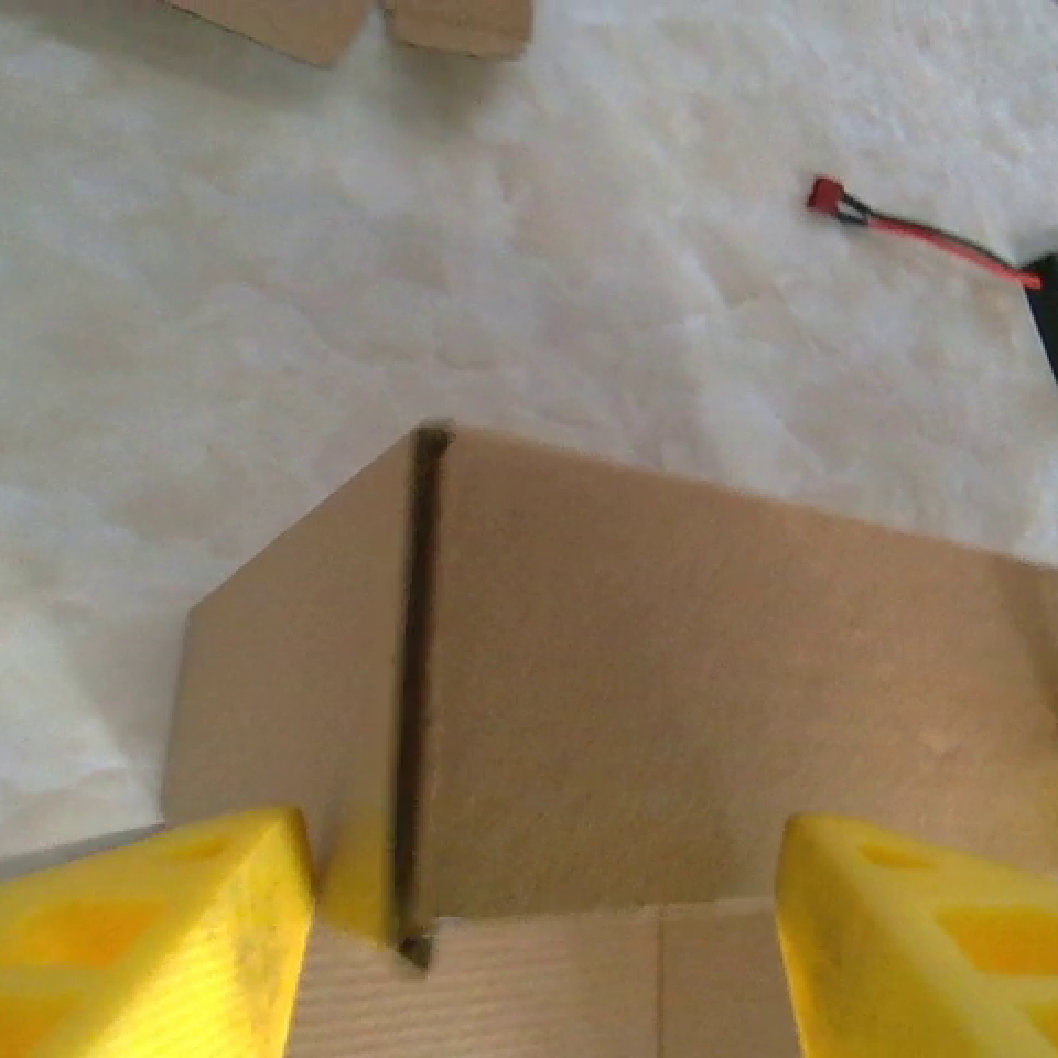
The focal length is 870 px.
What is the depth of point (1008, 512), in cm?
39.5
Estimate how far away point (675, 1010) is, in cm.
26.0
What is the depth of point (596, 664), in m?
0.093
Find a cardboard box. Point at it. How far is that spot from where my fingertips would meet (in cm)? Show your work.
Where the fingertips would meet: pixel (546, 852), depth ≈ 9.4 cm
Cardboard box: pixel (541, 682), depth ≈ 8.9 cm
Forward = object depth − fingertip depth = 8.9 − 9.4 = -0.5 cm
Right of the fingertips ≈ -0.1 cm
Down from the fingertips ≈ -1.9 cm
Total distance = √(forward² + right² + down²) = √((-0.5)² + (-0.1)² + (-1.9)²) = 2.0 cm
